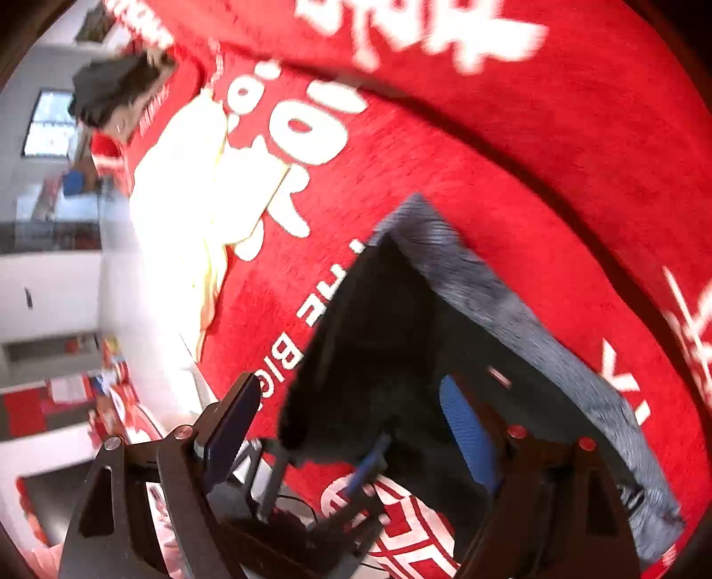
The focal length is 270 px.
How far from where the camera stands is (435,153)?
21.2 cm

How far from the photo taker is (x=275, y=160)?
0.278 meters

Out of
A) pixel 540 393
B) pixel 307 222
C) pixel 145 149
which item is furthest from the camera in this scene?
pixel 145 149

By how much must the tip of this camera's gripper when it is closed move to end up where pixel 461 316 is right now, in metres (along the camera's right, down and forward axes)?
(0.088, -0.025, 0.077)

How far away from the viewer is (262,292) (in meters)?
0.286

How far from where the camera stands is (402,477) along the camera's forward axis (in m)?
0.227

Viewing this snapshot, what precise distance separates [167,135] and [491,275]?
589mm

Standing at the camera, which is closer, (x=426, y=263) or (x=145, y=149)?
(x=426, y=263)

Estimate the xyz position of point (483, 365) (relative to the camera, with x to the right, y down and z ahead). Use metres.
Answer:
(0.108, 0.050, 0.197)

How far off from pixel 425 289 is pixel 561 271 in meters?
0.122

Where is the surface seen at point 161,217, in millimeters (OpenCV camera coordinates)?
(-317, -144, 364)

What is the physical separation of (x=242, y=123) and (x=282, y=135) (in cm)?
10.4

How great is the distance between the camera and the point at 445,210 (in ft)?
0.693

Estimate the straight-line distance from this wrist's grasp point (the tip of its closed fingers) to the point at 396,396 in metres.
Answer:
0.097

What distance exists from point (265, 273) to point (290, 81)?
27.8 cm

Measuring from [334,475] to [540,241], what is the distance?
0.310m

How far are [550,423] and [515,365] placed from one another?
6.5 cm

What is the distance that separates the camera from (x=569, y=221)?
16.6 centimetres

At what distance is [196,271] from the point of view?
12.27 inches

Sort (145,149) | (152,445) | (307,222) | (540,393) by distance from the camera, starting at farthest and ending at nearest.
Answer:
(145,149) → (307,222) → (540,393) → (152,445)

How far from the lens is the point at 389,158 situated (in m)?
0.230

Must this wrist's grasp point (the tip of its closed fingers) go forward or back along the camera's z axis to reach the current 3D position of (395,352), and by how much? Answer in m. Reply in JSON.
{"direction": "forward", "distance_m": 0.079}

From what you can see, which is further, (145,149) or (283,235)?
(145,149)

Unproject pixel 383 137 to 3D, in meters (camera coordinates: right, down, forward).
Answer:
(0.033, -0.161, 0.232)

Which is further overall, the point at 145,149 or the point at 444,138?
the point at 145,149

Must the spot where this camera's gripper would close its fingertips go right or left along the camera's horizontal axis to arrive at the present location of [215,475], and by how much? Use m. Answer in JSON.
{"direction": "left", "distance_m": 0.043}

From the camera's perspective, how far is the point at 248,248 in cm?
29.2
